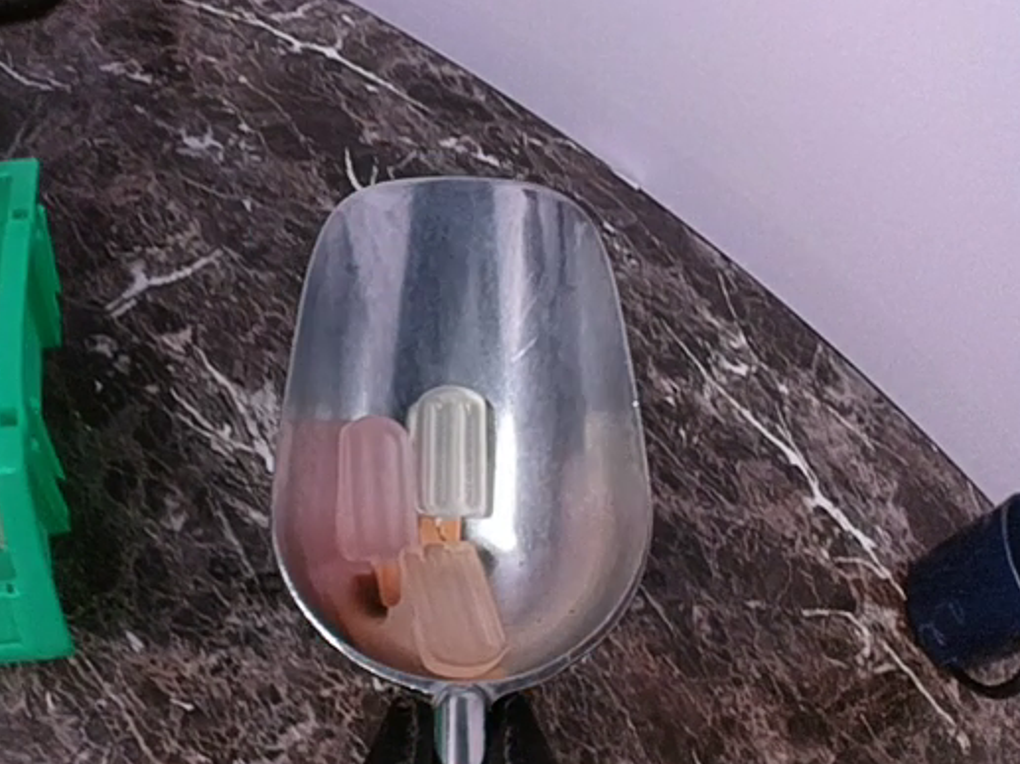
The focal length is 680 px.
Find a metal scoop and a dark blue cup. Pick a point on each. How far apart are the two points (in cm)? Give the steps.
Metal scoop: at (470, 285), depth ≈ 11.6 cm
Dark blue cup: at (993, 591), depth ≈ 27.3 cm
Offset in the image plane ≈ 31.7 cm
Depth offset = 27.3 − 11.6 = 15.7 cm
Distance = √(offset in the image plane² + depth offset²) = √(31.7² + 15.7²) = 35.4 cm
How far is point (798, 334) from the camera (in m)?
0.452
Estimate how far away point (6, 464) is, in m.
0.157
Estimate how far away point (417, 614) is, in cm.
8.9
